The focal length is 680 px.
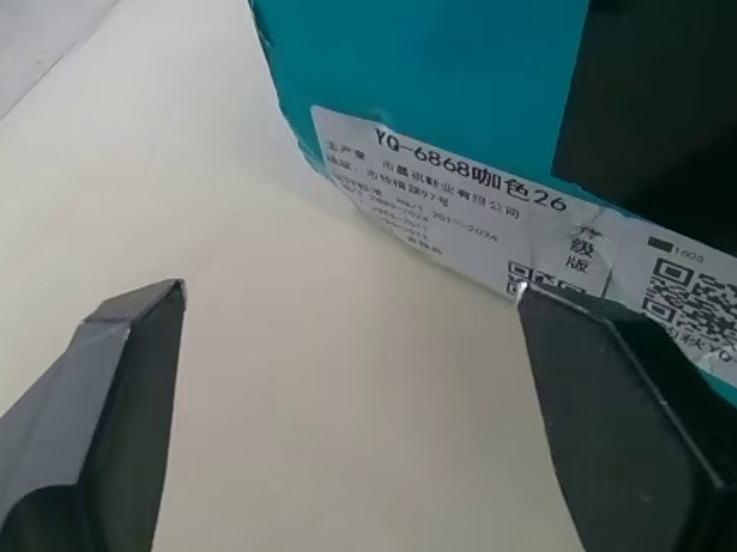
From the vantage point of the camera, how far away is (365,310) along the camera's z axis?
0.503 feet

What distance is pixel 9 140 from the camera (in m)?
0.197

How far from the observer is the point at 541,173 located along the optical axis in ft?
0.352

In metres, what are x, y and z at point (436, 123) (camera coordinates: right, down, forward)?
(0.011, -0.025, 0.114)

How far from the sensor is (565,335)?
0.102m

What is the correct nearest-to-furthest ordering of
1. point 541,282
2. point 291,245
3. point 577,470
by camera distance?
point 577,470 → point 541,282 → point 291,245

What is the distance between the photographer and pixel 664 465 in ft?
0.227

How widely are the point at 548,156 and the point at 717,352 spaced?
0.136ft

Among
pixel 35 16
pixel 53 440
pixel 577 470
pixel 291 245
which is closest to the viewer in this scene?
pixel 53 440

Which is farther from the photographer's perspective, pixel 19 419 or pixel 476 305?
pixel 476 305

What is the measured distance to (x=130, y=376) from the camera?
0.071 m

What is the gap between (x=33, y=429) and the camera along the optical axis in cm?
6.3

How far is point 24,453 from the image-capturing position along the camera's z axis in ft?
0.199

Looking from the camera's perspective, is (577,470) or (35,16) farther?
(35,16)

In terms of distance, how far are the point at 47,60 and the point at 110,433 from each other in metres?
0.189

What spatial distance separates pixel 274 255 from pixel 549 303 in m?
0.076

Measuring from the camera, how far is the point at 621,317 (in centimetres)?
9.3

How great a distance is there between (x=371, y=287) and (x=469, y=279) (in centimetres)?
2.2

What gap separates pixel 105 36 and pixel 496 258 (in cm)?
15.7

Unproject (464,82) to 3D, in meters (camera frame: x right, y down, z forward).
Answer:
(0.014, -0.029, 0.103)

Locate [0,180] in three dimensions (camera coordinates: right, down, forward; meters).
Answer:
(-0.109, -0.028, 0.190)

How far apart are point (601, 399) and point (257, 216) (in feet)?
0.352

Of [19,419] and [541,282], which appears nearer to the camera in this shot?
[19,419]
